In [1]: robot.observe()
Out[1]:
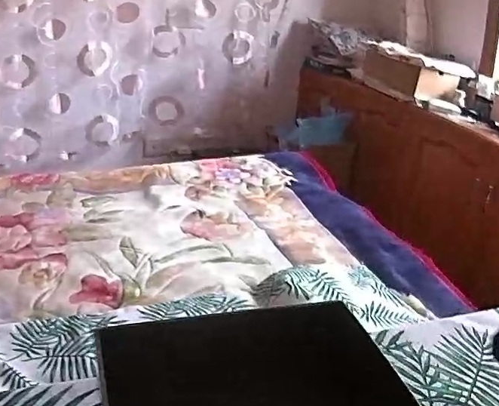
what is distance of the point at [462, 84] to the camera 1.72 m
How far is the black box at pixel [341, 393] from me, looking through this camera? 0.22 m
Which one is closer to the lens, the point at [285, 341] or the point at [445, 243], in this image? the point at [285, 341]
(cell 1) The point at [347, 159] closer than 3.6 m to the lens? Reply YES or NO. YES
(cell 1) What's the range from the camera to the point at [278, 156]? 1.50 m
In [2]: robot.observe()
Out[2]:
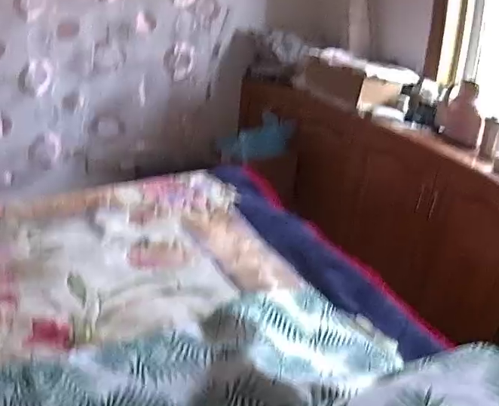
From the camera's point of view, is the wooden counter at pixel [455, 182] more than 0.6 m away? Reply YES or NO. YES
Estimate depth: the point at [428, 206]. 1.46 m
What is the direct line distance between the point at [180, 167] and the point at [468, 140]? 1.30 m
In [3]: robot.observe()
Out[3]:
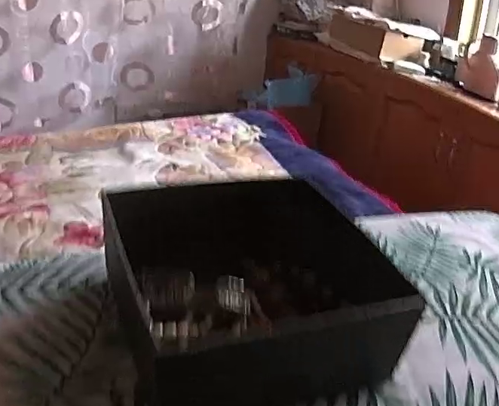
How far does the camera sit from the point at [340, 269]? 0.26 m
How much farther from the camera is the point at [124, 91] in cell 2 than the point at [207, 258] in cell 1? 1.02 m
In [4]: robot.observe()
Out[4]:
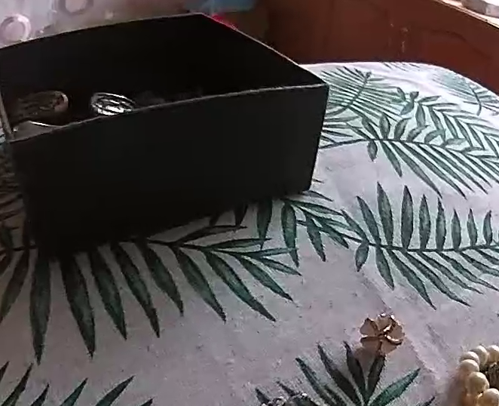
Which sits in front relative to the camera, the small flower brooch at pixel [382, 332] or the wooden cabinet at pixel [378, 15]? the small flower brooch
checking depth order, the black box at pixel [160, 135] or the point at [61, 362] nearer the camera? the point at [61, 362]
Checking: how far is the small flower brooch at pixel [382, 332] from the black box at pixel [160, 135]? 0.10 m
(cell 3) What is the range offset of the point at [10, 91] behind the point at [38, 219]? 0.91 m
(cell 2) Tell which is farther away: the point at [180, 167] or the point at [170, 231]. the point at [180, 167]
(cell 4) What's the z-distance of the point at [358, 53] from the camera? 1.60 m
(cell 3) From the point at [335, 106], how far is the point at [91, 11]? 1.09 m
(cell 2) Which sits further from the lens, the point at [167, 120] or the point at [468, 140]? the point at [167, 120]
